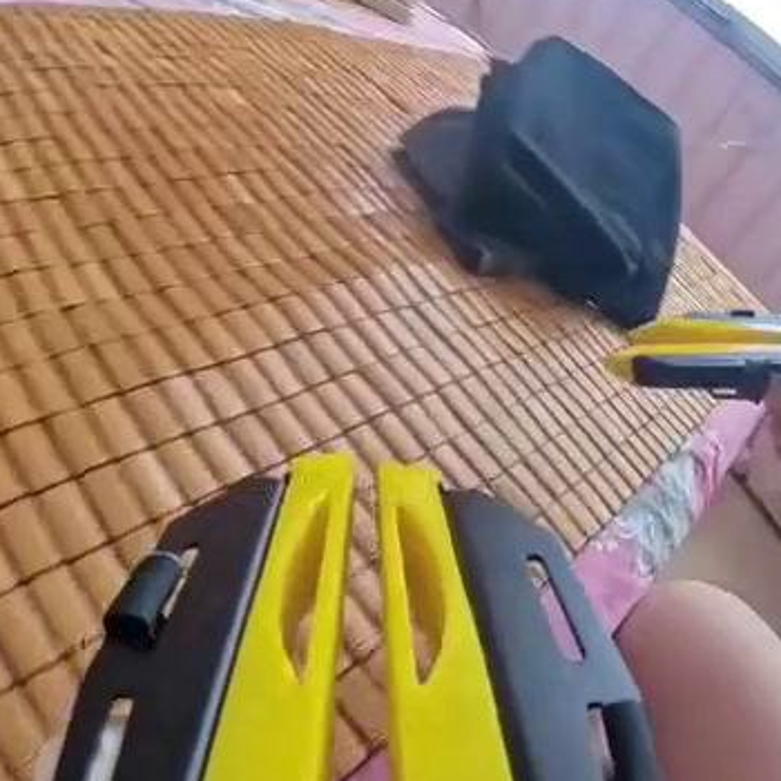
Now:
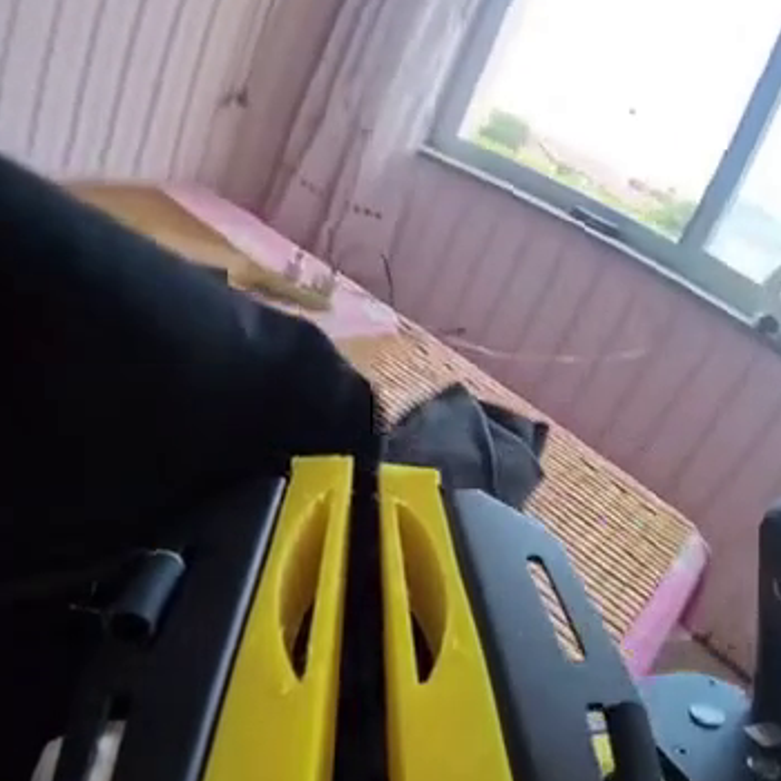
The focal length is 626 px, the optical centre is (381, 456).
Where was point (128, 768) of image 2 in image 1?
on the gripper
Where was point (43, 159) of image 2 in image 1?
out of view
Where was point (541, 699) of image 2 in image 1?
on the gripper
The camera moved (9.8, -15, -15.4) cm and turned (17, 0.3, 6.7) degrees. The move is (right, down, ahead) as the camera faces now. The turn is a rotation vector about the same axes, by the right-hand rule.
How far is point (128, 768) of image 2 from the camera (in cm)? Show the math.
Same point in image 1: it moves with the camera, so can't triangulate
Depth by eye: about 6.4 cm
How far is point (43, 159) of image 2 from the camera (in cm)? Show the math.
Same point in image 1: out of view, so can't triangulate
Depth by eye: about 166.5 cm
